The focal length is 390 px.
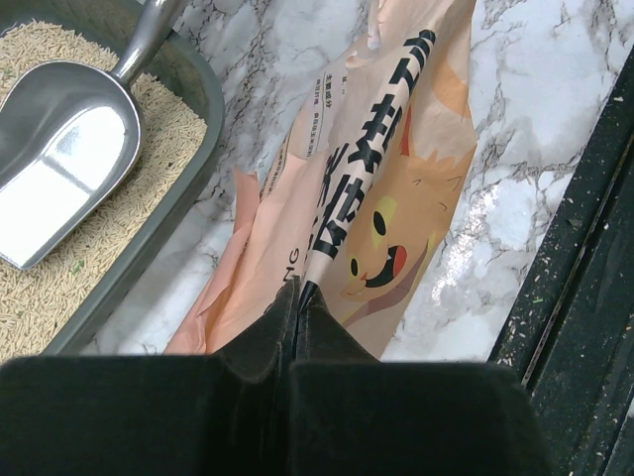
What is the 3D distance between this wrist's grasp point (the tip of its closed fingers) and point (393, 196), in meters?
0.064

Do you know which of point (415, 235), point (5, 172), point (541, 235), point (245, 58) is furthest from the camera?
point (245, 58)

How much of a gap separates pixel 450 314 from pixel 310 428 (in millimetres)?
268

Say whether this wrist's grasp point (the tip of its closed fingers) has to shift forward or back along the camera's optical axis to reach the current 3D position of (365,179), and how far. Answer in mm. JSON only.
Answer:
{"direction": "back", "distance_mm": 28}

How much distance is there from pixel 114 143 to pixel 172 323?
13.5 cm

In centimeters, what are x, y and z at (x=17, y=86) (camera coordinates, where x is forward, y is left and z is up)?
(23.5, 18.5, 9.5)

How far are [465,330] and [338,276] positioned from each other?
0.162 meters

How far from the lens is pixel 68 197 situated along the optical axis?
0.854ft

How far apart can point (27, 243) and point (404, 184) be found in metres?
0.247

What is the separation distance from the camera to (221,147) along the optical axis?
30.2 centimetres

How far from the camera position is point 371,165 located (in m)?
0.123

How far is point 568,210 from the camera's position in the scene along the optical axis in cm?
29.4

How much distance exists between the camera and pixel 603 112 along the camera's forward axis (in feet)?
1.011

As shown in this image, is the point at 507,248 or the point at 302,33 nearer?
the point at 507,248

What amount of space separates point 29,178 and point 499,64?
1.188 feet

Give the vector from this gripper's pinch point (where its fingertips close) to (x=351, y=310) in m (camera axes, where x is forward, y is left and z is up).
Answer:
(0.032, -0.021, -0.013)

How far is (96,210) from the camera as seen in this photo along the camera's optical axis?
280 millimetres

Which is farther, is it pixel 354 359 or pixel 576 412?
pixel 576 412

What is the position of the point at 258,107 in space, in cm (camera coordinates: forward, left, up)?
(30.8, 4.9, 10.8)

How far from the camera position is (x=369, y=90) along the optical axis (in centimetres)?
14.3

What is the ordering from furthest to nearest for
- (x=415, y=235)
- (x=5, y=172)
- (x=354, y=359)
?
(x=5, y=172) → (x=415, y=235) → (x=354, y=359)

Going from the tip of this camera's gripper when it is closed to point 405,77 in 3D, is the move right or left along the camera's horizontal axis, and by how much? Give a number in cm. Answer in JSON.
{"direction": "right", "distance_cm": 3.6}

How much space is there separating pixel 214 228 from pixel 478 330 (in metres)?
0.207

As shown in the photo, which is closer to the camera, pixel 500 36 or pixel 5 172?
pixel 5 172

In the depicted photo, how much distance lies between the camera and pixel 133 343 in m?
0.275

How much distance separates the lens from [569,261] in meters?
0.290

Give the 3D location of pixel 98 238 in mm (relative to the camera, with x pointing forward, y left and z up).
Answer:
(279, 160, 3)
